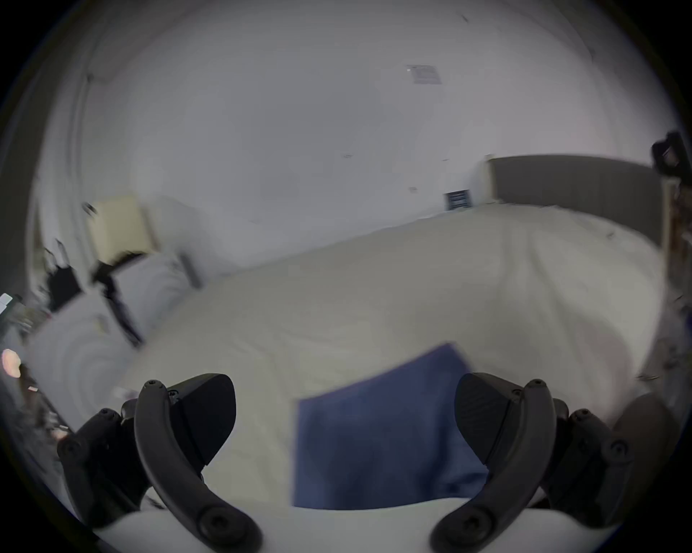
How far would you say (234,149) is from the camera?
84.1 centimetres

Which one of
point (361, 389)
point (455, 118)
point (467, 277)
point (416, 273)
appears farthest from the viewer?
point (455, 118)

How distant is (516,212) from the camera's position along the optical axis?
27.33 inches

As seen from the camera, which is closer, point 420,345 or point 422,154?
point 420,345

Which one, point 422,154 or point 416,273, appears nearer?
point 416,273

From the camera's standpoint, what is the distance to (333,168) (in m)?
0.926

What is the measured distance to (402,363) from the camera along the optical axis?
0.889 ft

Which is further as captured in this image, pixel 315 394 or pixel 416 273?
pixel 416 273

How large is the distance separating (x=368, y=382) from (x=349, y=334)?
0.129m

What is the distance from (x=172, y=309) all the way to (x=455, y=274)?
49.13 inches

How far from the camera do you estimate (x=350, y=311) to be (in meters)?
0.455

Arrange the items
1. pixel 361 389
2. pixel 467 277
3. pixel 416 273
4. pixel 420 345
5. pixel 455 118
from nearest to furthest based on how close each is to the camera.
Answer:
pixel 361 389 < pixel 420 345 < pixel 467 277 < pixel 416 273 < pixel 455 118

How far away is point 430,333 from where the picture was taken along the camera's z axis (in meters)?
0.304

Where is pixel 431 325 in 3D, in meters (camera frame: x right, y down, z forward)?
(0.145, 0.081, 0.321)

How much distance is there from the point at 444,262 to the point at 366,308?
0.854 feet

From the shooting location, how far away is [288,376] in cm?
31.9

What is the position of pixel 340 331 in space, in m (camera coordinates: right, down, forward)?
(-0.011, 0.107, 0.397)

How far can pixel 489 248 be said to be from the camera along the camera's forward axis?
0.487 m

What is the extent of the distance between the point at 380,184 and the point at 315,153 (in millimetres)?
364

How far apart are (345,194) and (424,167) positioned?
0.449 meters

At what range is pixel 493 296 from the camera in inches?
12.43

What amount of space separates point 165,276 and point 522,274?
1.441m

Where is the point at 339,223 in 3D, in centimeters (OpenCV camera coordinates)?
(-3.5, -28.2, 104.8)
